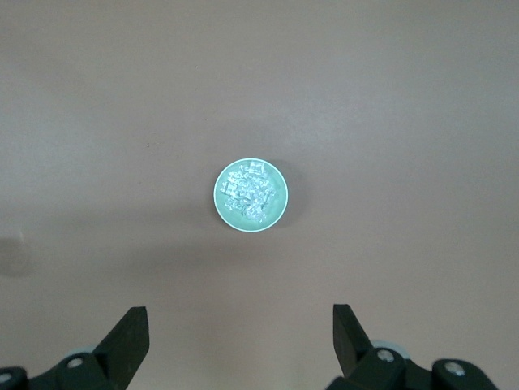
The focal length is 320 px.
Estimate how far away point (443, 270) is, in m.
0.632
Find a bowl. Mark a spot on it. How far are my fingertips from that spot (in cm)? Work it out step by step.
Where the fingertips would meet: pixel (240, 310), depth ≈ 16.4 cm
Bowl: pixel (222, 203), depth ≈ 59.0 cm
Ahead = object depth - fingertip depth = 59.0 - 16.4 = 42.6 cm
Right of the fingertips ≈ -6.2 cm
Down from the fingertips ≈ -4.6 cm
Straight-line distance = √(ahead² + right² + down²) = √(42.6² + (-6.2)² + (-4.6)²) = 43.3 cm
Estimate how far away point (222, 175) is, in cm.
57.0
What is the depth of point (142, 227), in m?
0.634
